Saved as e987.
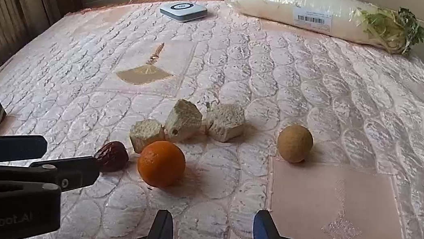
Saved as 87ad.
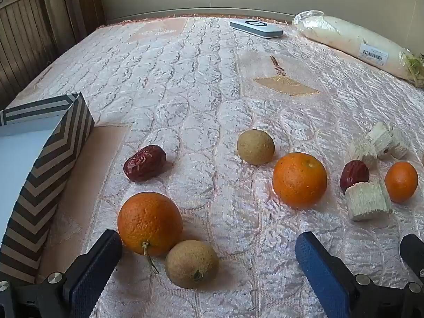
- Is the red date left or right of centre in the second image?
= left
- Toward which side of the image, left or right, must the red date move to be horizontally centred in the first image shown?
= right
